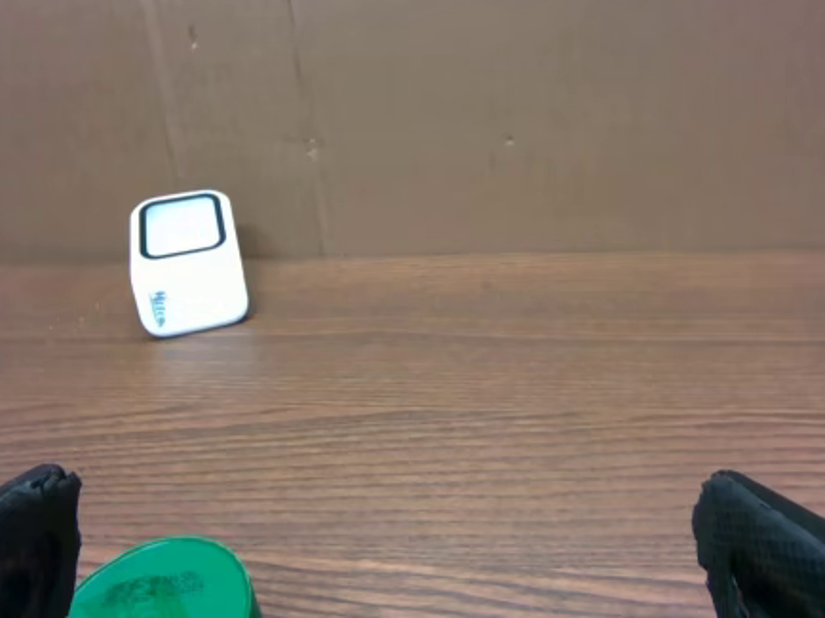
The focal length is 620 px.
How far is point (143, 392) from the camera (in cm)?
45.2
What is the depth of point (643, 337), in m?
0.470
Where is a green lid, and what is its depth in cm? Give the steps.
Pixel: (177, 579)
Opposite edges: (90, 577), (248, 577)
Apparent size = 248 − 90 = 158 px
True size ≈ 5.5 cm
Distance from the camera = focal length × true size ÷ apparent size = 620 × 5.5 ÷ 158 = 21.6 cm
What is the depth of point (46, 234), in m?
0.698
